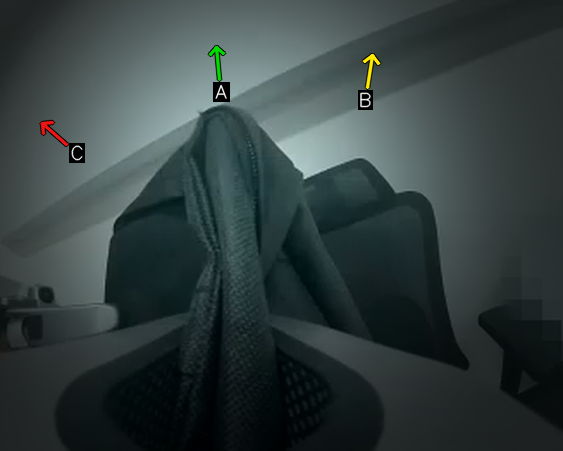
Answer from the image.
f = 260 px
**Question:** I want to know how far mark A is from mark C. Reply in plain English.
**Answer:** Around 118 centimeters, point to point.

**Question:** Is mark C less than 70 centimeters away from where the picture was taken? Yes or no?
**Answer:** no

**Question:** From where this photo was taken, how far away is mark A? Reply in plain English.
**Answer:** Mark A sits about 76 centimeters away.

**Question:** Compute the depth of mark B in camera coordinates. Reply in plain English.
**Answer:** Close to 78 centimeters.

